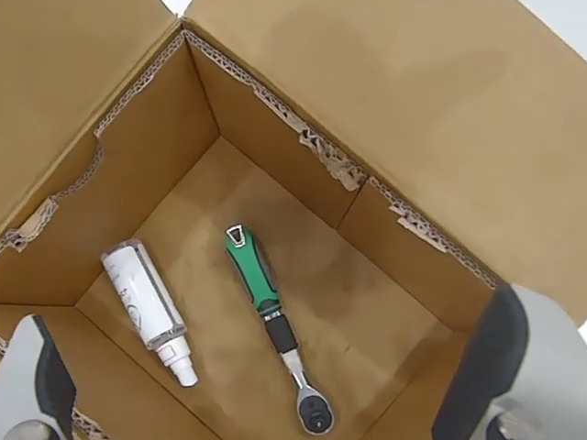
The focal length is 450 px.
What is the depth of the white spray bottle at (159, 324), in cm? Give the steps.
Actual size: about 13.6 cm
Opposite edges: (118, 246), (192, 386)
Apparent size = sqrt((192 - 118)^2 + (386 - 246)^2) = 158 px
Distance = focal length * actual size / apparent size = 450 * 13.6 / 158 = 38.7 cm
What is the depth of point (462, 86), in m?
0.251
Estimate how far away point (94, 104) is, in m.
0.273
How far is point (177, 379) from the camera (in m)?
0.411
